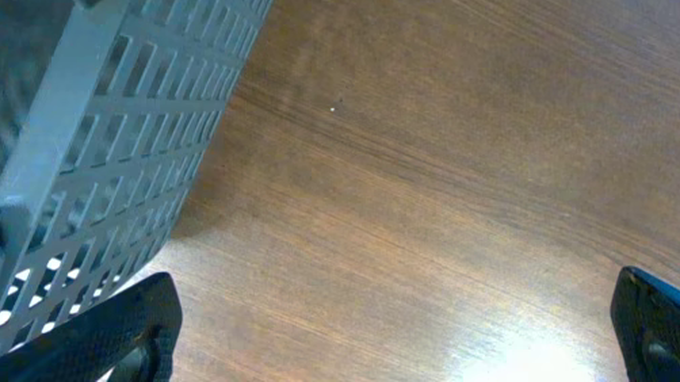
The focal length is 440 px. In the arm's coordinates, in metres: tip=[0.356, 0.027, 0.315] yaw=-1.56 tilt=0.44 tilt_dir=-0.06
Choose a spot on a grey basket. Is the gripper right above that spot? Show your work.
Grey basket: pixel (107, 144)
Going straight down, the gripper lands at: (387, 170)
Error right in the image ≈ -0.137 m
Error up in the image ≈ 0.028 m
Image right, in the arm's axes = (cos(yaw), sin(yaw)) = (cos(-1.56), sin(-1.56)) = (0.011, -1.000)
Image up, in the arm's axes = (-sin(yaw), cos(yaw)) = (1.000, 0.011)
Move = error right × image right + error up × image up = -0.137 × (0.011, -1.000) + 0.028 × (1.000, 0.011) = (0.026, 0.137) m
New position = tip + move = (0.356, 0.027) + (0.026, 0.137) = (0.382, 0.164) m
Length of the move = √(0.026² + 0.137²) = 0.139 m
Lined up (within 0.02 m)? 0.139 ≥ 0.02, so no
